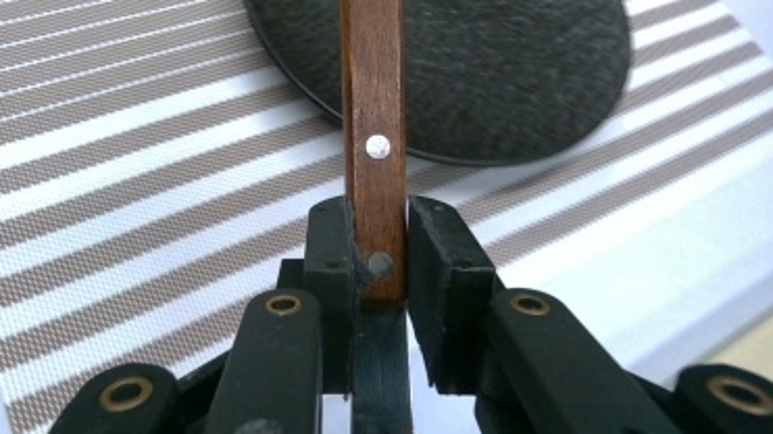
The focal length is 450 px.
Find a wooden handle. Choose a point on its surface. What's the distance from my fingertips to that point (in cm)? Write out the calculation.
Where the fingertips would meet: at (373, 237), depth ≈ 11.2 cm
Wooden handle: at (371, 5), depth ≈ 10.4 cm
Forward = object depth - fingertip depth = 10.4 - 11.2 = -0.8 cm
Right of the fingertips ≈ -0.1 cm
Down from the fingertips ≈ -5.4 cm
Straight-line distance = √(forward² + right² + down²) = √((-0.8)² + (-0.1)² + (-5.4)²) = 5.5 cm
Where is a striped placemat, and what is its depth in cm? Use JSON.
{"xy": [138, 159], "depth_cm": 19.5}
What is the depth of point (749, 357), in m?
0.208
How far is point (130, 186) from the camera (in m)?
0.190
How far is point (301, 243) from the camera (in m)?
0.193
